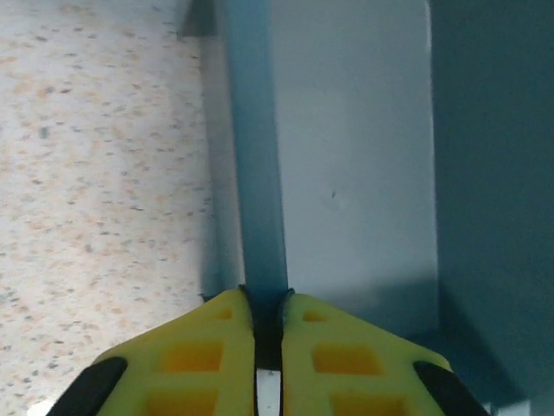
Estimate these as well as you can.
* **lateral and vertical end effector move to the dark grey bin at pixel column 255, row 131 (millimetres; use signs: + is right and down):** -3, -43
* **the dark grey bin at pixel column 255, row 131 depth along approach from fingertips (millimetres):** 8
